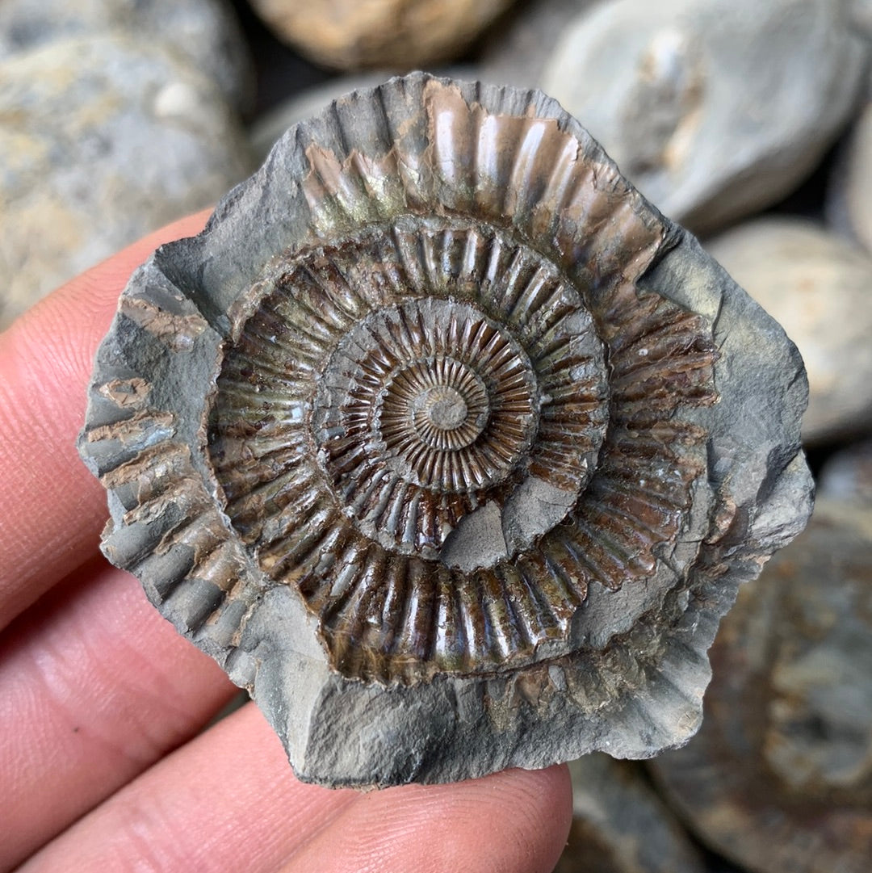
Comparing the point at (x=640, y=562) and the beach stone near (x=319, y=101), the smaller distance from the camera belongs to the point at (x=640, y=562).
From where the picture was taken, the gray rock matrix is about 116 mm away.
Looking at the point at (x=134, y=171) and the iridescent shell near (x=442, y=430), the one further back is the point at (x=134, y=171).
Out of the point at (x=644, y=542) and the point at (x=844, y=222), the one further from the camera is the point at (x=844, y=222).
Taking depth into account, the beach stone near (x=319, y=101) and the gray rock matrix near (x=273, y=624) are 101 mm apart.
